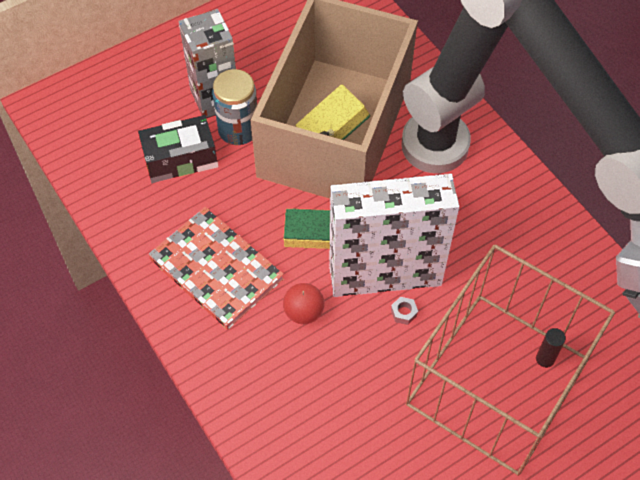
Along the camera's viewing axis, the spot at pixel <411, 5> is 3.07m out.
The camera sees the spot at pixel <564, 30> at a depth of 1.40m.
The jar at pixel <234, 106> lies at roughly 1.76m from the camera.
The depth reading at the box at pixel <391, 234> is 1.55m.
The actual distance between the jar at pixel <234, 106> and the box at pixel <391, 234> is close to 0.40m.
